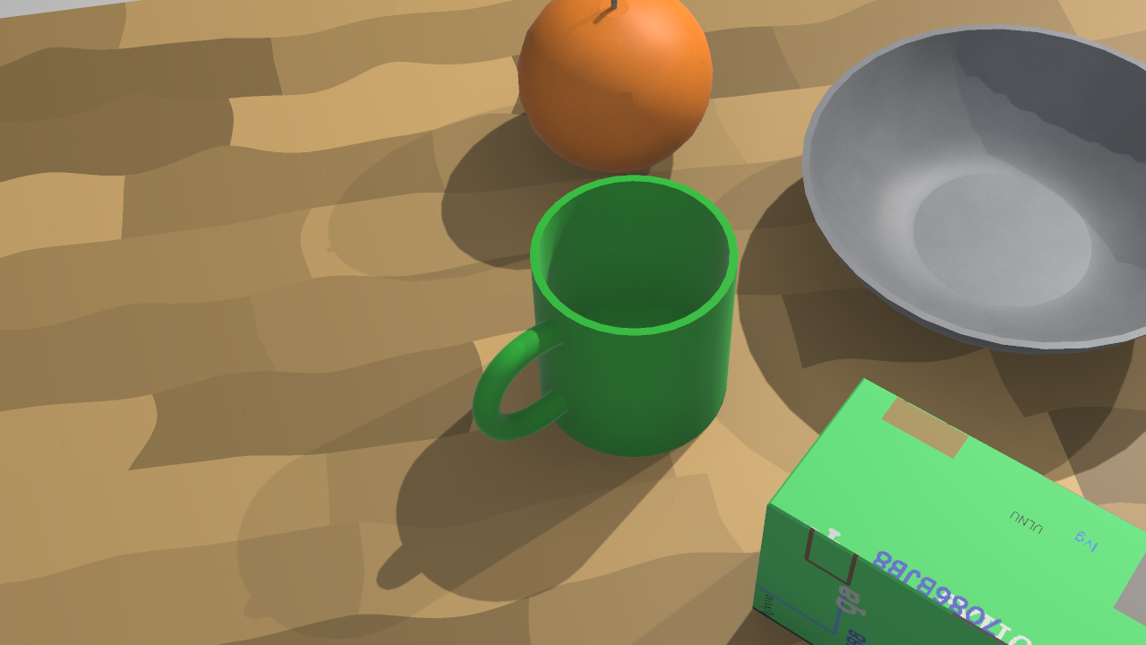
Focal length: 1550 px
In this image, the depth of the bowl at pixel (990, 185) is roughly 65.0 centimetres.
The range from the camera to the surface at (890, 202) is 64.4 centimetres.
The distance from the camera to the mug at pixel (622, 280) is 60.6 centimetres.
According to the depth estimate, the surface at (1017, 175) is 65.3 centimetres from the camera.
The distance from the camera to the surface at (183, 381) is 60.6 centimetres.
